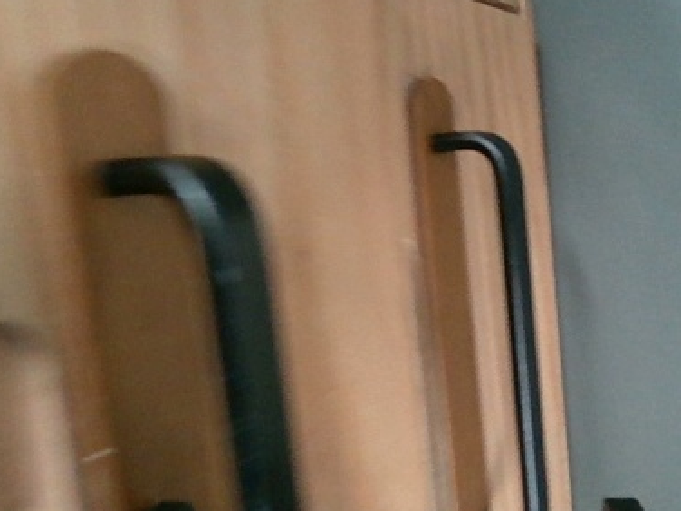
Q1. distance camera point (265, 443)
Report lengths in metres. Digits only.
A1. 0.15

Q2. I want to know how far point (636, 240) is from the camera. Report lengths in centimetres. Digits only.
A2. 35

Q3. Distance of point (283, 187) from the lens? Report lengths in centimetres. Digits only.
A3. 20

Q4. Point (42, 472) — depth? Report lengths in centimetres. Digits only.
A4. 15

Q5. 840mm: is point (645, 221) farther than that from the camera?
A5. No

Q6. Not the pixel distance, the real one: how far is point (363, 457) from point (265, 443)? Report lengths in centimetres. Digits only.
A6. 8

